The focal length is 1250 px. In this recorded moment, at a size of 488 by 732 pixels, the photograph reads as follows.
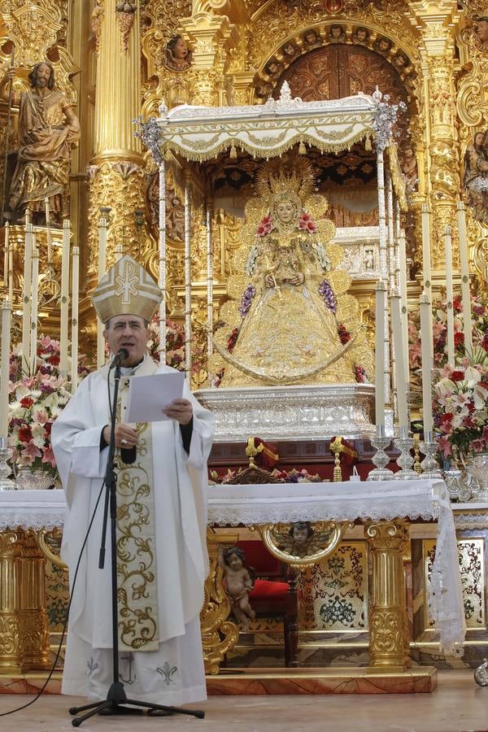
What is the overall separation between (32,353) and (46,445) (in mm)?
738

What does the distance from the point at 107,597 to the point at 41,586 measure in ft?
4.25

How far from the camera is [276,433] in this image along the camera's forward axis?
873 cm

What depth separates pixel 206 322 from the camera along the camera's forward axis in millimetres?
10922

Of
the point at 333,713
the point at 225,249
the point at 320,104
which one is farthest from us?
the point at 225,249

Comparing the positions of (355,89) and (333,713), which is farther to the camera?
(355,89)

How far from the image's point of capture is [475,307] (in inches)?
384

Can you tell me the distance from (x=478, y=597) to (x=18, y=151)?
678 cm

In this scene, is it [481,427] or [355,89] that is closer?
[481,427]

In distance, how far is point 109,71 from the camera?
1163 centimetres

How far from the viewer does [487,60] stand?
11570mm

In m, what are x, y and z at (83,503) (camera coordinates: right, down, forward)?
(-0.69, 0.59, 5.39)

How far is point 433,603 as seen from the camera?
221 inches

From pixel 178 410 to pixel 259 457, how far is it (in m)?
3.20

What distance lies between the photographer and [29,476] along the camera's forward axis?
21.8 feet

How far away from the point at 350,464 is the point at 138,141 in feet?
15.0

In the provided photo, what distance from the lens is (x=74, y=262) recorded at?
25.7ft

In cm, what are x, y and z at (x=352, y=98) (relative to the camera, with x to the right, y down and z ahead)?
(80, -198, 927)

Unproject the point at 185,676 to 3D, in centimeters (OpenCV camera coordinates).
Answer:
(-24, 130, 527)

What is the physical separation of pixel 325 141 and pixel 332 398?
1924 millimetres

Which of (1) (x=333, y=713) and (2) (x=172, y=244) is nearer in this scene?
(1) (x=333, y=713)

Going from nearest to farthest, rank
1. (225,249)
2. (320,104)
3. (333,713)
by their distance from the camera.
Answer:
(333,713), (320,104), (225,249)

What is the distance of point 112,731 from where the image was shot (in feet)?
15.0
